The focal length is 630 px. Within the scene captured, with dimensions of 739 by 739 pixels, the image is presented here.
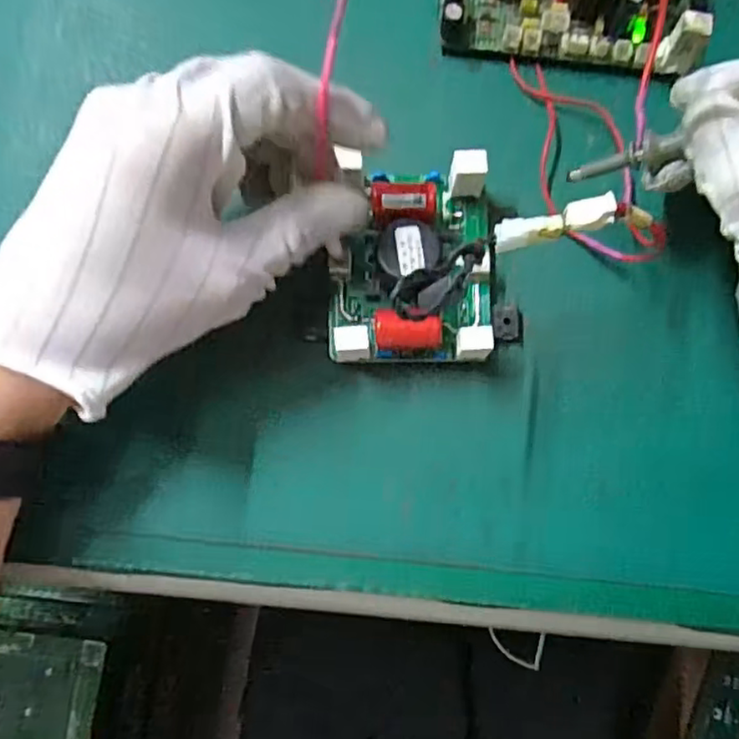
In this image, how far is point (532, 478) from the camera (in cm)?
28.4

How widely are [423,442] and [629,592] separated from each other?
0.12 meters

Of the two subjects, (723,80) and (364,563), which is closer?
(723,80)

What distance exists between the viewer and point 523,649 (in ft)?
1.13

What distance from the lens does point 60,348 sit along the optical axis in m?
0.22

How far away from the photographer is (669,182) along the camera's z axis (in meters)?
0.25

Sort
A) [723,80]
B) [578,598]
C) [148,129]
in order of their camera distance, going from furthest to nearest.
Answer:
[578,598] > [723,80] > [148,129]

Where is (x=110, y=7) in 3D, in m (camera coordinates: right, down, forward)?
(-0.111, -0.158, 0.326)

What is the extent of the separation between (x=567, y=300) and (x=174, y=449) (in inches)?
7.54

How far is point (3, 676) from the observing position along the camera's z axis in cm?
59.9

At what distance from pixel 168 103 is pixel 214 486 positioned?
15.2 cm

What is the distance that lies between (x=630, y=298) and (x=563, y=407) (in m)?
0.07

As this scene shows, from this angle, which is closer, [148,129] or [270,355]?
[148,129]

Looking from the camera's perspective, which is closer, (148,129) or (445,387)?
(148,129)

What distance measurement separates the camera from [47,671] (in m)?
0.60

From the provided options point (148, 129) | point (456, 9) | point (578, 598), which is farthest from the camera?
point (456, 9)

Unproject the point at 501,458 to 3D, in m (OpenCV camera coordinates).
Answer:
(0.062, 0.042, 0.286)

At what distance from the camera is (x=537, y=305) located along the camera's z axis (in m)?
0.30

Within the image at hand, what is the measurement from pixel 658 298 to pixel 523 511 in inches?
4.89

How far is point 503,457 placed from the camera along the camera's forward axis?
0.938 ft

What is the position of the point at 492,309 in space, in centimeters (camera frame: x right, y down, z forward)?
(5.8, -2.6, 29.1)

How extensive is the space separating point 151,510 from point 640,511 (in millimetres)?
222

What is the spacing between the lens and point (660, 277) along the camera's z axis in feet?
0.98
